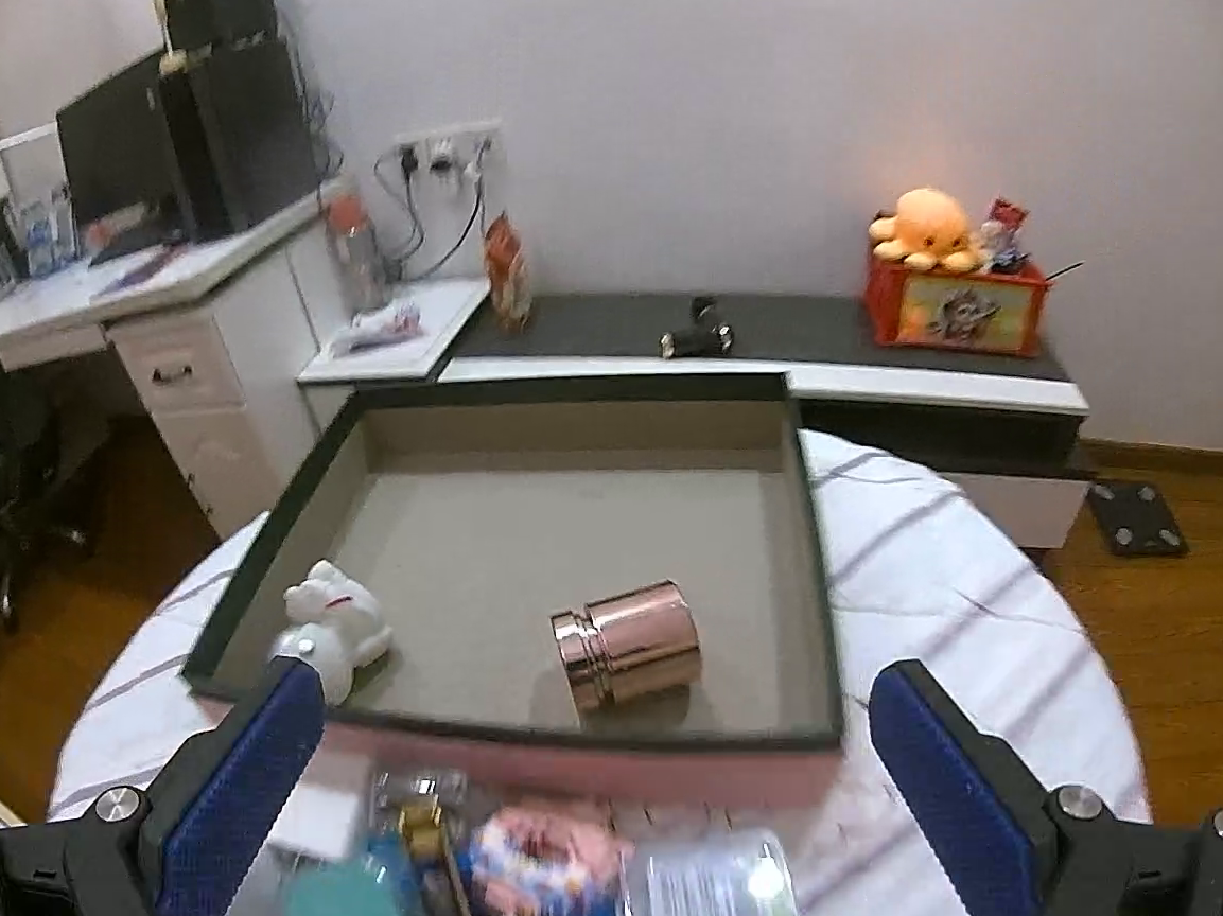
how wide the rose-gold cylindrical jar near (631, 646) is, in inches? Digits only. 2.2
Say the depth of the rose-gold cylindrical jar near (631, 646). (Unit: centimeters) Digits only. 25.7
